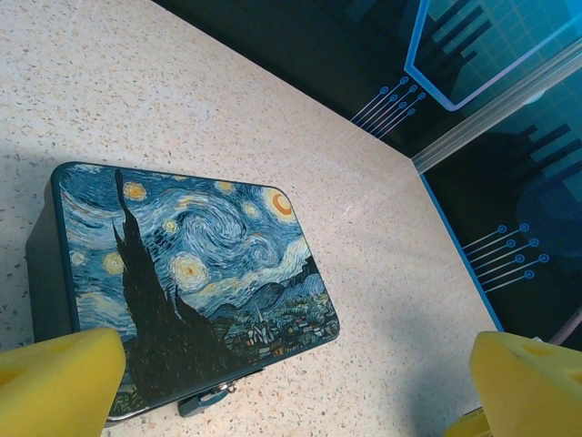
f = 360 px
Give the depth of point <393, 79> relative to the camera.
72cm from the camera.
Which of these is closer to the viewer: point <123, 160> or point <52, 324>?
Point <52, 324> is in front.
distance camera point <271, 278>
The camera is 24cm from point <271, 278>.
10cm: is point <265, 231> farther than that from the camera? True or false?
True
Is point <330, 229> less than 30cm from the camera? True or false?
False
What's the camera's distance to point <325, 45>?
Close to 62cm.
